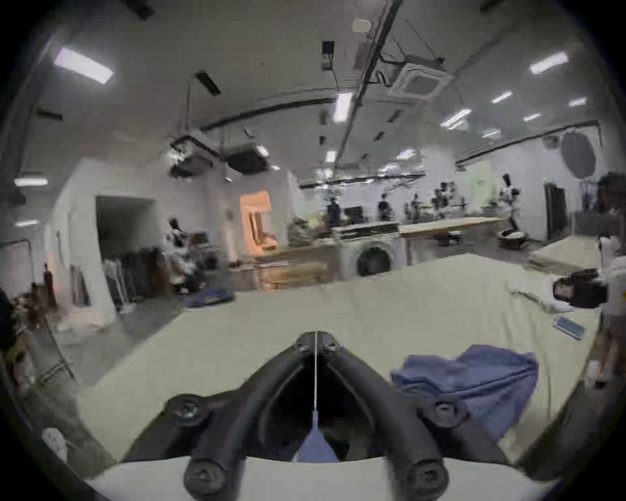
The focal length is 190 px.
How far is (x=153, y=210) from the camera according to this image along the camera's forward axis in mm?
3622

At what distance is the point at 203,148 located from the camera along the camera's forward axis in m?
4.060

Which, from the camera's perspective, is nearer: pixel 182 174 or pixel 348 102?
pixel 348 102

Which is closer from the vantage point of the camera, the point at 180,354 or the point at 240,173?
the point at 180,354

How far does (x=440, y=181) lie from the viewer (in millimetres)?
5431

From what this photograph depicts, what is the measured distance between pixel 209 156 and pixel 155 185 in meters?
2.197

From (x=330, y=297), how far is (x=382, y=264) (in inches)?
38.59

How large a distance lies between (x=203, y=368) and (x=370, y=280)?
0.918m

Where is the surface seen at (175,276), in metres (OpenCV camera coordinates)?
(-3.601, 0.675, 3.984)

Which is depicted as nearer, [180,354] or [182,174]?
[180,354]

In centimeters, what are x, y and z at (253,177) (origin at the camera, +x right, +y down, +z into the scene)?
(-217.9, -266.1, 621.2)

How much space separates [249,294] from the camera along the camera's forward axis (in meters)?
1.084

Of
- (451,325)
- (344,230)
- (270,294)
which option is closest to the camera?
(451,325)

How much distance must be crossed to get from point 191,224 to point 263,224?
2505 mm

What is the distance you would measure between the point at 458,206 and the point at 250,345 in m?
4.953

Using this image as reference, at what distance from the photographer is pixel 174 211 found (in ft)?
14.019

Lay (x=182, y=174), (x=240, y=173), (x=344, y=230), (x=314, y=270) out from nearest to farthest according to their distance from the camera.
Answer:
1. (x=344, y=230)
2. (x=314, y=270)
3. (x=182, y=174)
4. (x=240, y=173)

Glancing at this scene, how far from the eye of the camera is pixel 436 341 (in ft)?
1.390

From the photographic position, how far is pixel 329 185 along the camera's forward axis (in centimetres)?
780.9

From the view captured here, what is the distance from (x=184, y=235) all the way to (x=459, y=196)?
8421 millimetres

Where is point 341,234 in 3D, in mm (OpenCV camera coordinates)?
(245, -144, 1622)

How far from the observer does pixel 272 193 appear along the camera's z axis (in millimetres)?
6311

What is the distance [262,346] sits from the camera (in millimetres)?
554
